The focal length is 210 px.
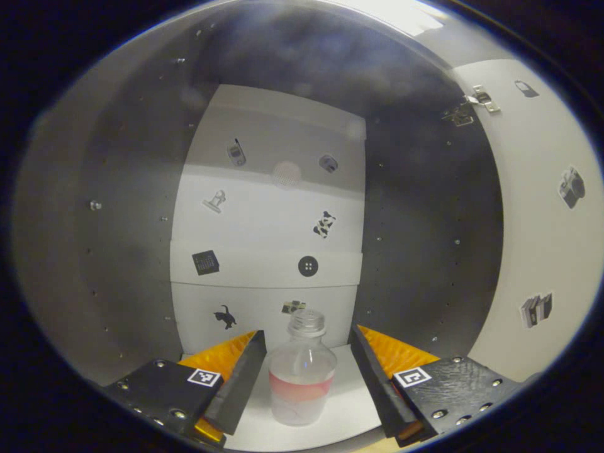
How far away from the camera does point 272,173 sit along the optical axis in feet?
1.16

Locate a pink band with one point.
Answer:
[301,391]

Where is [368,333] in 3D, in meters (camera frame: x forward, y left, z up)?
(0.123, -0.049, -0.091)

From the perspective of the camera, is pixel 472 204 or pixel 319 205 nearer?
pixel 472 204

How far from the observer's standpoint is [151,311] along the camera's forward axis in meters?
0.18

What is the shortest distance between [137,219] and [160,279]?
12.0 cm

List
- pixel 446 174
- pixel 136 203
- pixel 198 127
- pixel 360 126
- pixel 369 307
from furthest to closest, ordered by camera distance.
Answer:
pixel 360 126, pixel 369 307, pixel 198 127, pixel 446 174, pixel 136 203

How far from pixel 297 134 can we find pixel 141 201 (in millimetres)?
326

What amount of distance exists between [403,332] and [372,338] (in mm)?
219

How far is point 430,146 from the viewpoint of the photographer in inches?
10.06

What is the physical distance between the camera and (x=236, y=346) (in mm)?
109

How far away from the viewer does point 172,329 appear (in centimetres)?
24.0

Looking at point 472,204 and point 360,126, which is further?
point 360,126

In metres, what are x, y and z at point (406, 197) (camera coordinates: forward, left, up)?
(0.309, -0.180, 0.057)

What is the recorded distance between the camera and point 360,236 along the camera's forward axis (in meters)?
0.41

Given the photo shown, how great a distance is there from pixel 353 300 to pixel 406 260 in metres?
0.17

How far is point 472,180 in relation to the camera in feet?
0.62

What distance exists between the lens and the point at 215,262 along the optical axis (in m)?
0.30
